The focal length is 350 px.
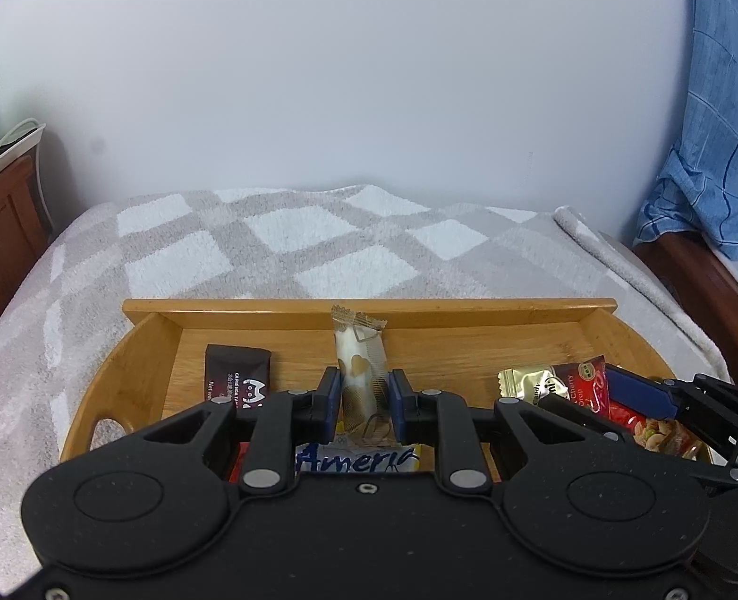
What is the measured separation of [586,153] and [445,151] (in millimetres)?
230

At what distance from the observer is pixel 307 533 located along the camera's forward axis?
0.156ft

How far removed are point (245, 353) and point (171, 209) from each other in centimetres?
26.8

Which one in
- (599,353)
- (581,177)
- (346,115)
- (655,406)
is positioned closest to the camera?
(655,406)

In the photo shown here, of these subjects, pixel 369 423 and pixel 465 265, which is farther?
pixel 465 265

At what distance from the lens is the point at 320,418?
0.099 metres

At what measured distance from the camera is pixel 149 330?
18.2 centimetres

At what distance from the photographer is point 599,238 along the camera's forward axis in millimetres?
394

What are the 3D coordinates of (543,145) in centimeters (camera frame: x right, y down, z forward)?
(24.5, -21.4, 41.4)

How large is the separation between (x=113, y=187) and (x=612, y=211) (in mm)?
802

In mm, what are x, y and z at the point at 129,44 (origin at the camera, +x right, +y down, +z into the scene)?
(-285, -301, 258)

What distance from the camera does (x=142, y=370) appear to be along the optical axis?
0.545 ft

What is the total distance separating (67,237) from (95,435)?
1.074 ft

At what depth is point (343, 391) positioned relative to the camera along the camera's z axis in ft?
0.485

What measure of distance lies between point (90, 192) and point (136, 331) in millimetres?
391

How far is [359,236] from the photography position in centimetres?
33.3

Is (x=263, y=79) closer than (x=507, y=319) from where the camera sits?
No

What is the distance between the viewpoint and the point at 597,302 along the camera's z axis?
0.247 metres

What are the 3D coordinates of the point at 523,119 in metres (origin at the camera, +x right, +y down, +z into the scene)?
(0.204, -0.236, 0.388)

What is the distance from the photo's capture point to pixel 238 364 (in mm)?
176

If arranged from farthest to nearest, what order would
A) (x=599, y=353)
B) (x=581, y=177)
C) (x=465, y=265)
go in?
(x=581, y=177), (x=465, y=265), (x=599, y=353)

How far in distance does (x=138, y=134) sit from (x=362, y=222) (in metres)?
0.319

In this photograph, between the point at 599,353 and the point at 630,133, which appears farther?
the point at 630,133
